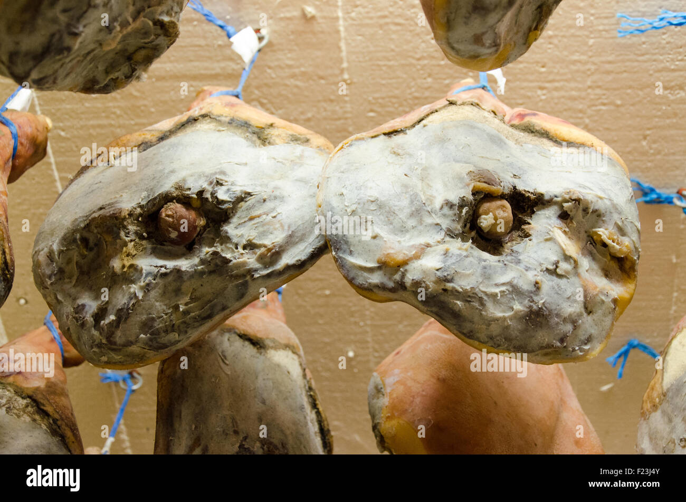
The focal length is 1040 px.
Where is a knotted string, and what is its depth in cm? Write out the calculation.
Location: (124, 401)
Endpoints: (107, 454), (123, 371)
Size in pixels = sqrt((123 - 107)**2 + (454 - 371)**2) = 85 px
Physical size ~ 10.7 cm
Distance = focal length * physical size / size in pixels = 1040 * 10.7 / 85 = 130.9 cm
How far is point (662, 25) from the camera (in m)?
1.17
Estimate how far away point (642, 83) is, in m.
1.21
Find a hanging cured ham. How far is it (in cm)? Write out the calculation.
Location: (179, 229)
Endpoints: (57, 318), (317, 135)
Size in pixels = sqrt((317 - 57)**2 + (318 - 135)**2) = 318 px
Physical size ~ 27.7 cm
Distance = focal length * physical size / size in pixels = 1040 * 27.7 / 318 = 90.6 cm
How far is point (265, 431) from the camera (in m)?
1.02
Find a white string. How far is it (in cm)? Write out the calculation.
Location: (49, 151)
Endpoints: (34, 93), (60, 192)
Size in pixels = sqrt((60 - 34)**2 + (192 - 93)**2) = 102 px
Physical size ~ 13.1 cm
Distance = focal length * physical size / size in pixels = 1040 * 13.1 / 102 = 133.6 cm
